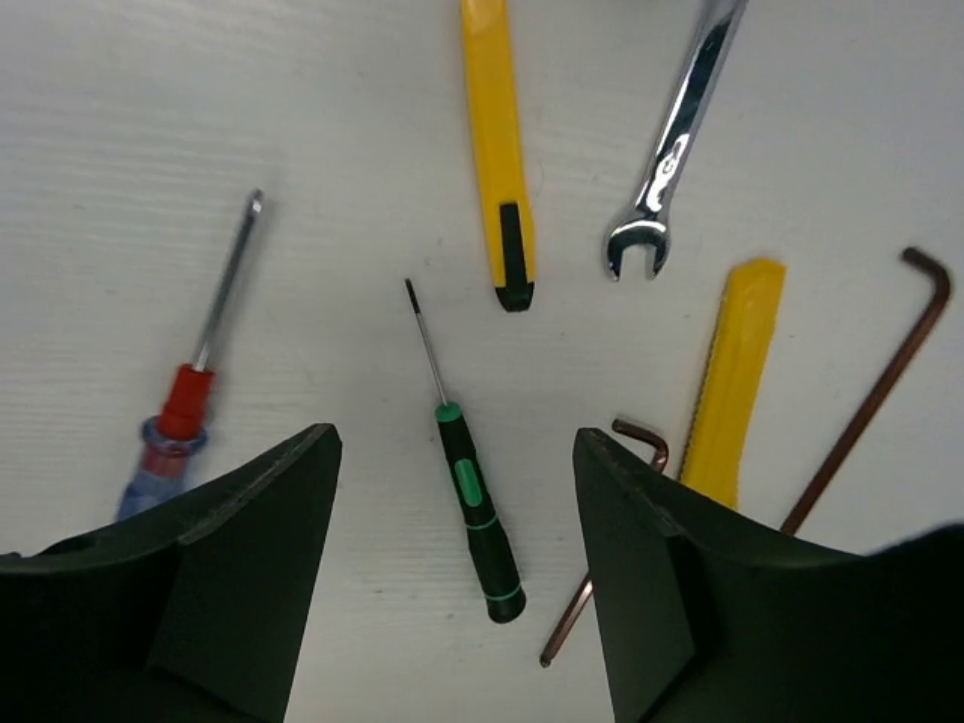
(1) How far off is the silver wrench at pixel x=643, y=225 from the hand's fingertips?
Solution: The fingertips are 11.0 cm from the silver wrench at pixel x=643, y=225.
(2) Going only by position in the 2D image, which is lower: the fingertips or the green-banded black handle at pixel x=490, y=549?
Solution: In the 2D image, the green-banded black handle at pixel x=490, y=549 appears lower than the fingertips.
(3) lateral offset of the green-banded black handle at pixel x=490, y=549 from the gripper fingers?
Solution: Probably 1.1 cm right.
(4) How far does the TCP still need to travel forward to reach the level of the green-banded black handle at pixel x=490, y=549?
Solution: Roughly 1.1 cm ahead of the tips.
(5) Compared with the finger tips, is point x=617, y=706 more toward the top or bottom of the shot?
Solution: Point x=617, y=706 is nearer the bottom of the shot than the finger tips.
